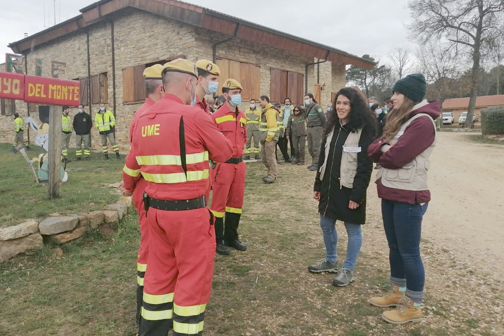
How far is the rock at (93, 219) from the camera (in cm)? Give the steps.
Edge pixels: (95, 210), (95, 228)
Real span ≈ 22.9 cm
Apparent span = 228 - 210 = 18 px
Focal length ≈ 370 px
Depth = focal length × real span / apparent span = 370 × 22.9 / 18 = 470.7 cm
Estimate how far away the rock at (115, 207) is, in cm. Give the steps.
Edge pixels: (106, 205), (123, 216)
Real span ≈ 29.0 cm
Apparent span = √((123 - 106)² + (216 - 205)²) = 20 px
Depth = focal length × real span / apparent span = 370 × 29.0 / 20 = 536.5 cm
